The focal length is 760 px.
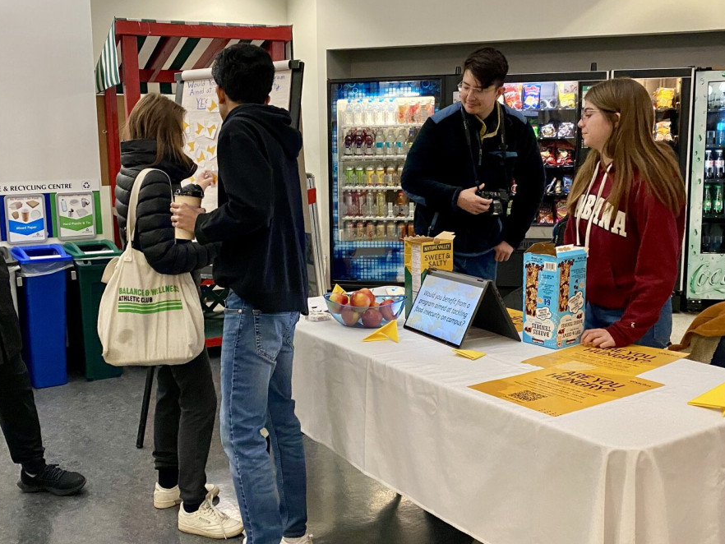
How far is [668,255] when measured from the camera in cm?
226

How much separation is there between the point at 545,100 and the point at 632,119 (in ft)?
13.9

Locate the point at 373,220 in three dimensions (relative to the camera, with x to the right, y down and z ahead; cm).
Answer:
(9, -45, 675)

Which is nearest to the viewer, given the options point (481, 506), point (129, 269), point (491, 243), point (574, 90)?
point (481, 506)

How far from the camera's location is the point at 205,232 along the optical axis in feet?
6.66

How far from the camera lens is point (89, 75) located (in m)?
4.87

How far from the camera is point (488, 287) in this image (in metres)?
2.35

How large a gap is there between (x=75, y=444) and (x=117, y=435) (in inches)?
8.1

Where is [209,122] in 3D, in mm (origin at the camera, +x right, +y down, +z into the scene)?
(-911, -890, 4491)

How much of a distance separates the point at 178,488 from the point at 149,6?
16.8 feet

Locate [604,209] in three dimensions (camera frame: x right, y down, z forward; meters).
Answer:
(0.74, -0.19, 2.37)

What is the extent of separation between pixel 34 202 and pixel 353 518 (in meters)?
3.06

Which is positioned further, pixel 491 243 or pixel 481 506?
pixel 491 243

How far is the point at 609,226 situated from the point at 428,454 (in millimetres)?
895

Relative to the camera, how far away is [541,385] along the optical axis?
1.96 metres

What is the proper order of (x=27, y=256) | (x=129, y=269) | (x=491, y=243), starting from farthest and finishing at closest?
1. (x=27, y=256)
2. (x=491, y=243)
3. (x=129, y=269)

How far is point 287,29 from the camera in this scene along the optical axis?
5227 mm

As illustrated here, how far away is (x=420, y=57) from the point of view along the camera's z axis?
7.05m

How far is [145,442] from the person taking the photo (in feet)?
12.0

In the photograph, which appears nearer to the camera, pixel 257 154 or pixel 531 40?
pixel 257 154

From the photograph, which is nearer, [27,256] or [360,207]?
[27,256]

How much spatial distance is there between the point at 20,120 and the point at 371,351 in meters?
3.41

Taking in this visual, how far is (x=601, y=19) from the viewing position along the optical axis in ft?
20.7
